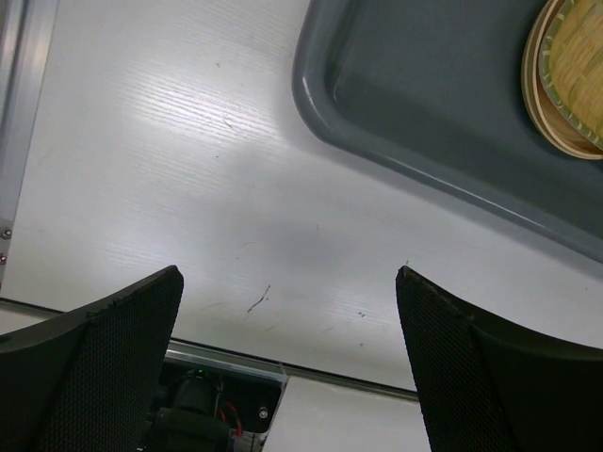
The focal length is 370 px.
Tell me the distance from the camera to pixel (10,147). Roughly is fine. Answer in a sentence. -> Pixel (10,147) is at a depth of 362 mm.
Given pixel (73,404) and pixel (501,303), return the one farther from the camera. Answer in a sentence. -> Looking at pixel (73,404) and pixel (501,303), the one further back is pixel (501,303).
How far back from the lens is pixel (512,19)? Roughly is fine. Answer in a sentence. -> The image puts pixel (512,19) at a depth of 390 mm.
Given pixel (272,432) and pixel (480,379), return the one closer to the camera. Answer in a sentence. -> Of pixel (272,432) and pixel (480,379), the camera is closer to pixel (480,379).
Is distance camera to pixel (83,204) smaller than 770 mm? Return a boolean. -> true
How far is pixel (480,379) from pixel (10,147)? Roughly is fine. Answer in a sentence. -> As the crow flies, pixel (480,379) to pixel (10,147) is 447 mm.
